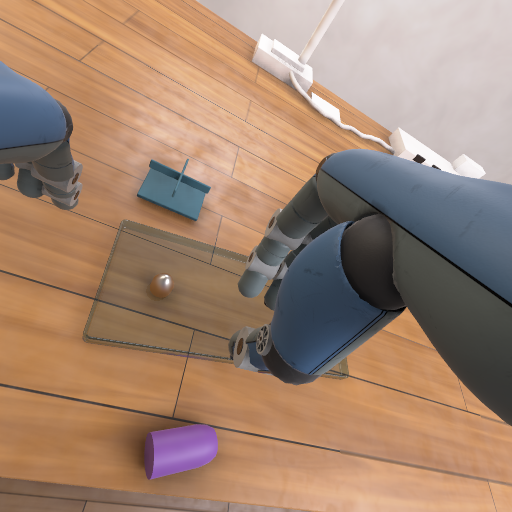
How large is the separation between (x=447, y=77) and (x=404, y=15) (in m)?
0.50

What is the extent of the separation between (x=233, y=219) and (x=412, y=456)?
535 millimetres

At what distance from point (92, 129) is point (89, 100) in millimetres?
80

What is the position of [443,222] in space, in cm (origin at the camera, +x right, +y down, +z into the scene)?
(5.5, -1.0, 8.7)

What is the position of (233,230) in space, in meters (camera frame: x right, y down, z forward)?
(-0.044, -0.050, 0.589)

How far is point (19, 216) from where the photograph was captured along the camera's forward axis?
0.41m

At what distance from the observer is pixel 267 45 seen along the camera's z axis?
1031mm

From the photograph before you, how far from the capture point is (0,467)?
0.944 ft

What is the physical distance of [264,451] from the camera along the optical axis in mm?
410

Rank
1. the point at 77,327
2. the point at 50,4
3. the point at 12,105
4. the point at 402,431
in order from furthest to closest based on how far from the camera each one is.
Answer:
the point at 50,4 > the point at 402,431 > the point at 77,327 > the point at 12,105

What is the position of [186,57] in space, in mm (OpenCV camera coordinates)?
(-193, -551, 833)

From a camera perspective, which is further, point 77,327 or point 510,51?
point 510,51

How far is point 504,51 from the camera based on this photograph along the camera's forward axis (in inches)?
70.55

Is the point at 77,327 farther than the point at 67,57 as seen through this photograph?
No

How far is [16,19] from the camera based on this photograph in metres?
0.60

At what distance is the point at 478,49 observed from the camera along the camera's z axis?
70.78 inches

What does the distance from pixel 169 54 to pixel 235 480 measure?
37.15 inches

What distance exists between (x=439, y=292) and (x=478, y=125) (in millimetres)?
2747

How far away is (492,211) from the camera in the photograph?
80mm

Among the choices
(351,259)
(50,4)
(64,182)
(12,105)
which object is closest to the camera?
(351,259)

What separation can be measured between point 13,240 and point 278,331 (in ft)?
1.36

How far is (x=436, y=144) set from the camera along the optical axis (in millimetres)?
2293

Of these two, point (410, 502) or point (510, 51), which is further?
point (510, 51)
